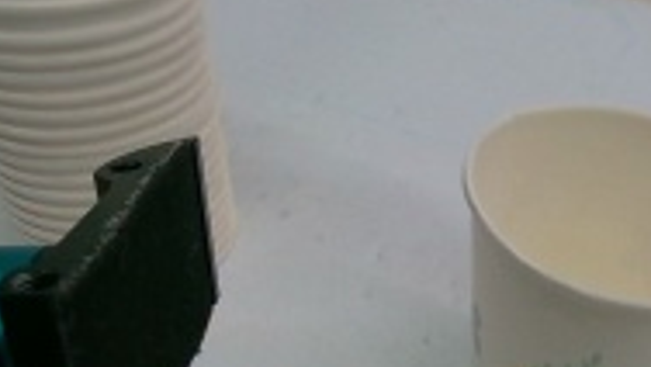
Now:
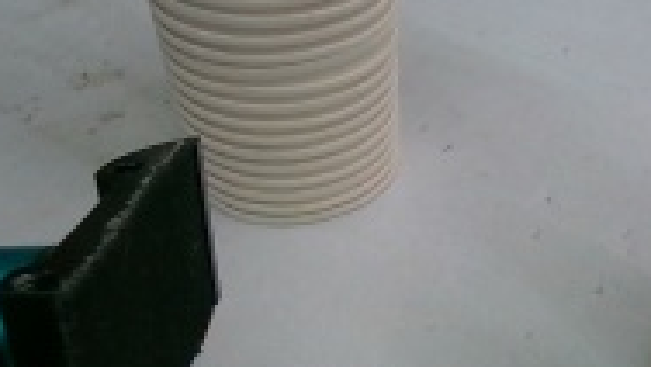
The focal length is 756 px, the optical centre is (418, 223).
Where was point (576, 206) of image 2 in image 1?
[405, 260]
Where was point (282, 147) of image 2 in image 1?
hidden
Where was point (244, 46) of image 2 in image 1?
[57, 139]
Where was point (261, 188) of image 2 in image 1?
hidden
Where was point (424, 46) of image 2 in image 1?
[263, 115]
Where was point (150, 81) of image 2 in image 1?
out of view
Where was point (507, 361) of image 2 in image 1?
out of view
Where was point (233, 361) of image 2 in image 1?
out of view
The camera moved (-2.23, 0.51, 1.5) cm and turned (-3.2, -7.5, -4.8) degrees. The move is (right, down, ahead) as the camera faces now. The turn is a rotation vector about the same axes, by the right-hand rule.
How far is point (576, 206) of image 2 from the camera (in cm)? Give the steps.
Match in image 1: (405, 260)
Lens distortion: small
Without the rotation = (405, 260) rotated by (3.2, 7.5, 4.8) degrees = (503, 221)
Disparity in x = 503 − 576 = -73 px
Pixels from centre = 503 − 418 = 85 px
Depth = (focal length × move right − pixels from centre × move ahead) / disparity = (756 × (-2.23) − 85 × 1.5) / (-73) = (-1685.88 − 127.5) / (-73) = -1813.38 / (-73) = 24.8 cm
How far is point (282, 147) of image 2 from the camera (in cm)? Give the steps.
Match in image 1: hidden, so can't triangulate
Estimated depth ≈ 21.9 cm
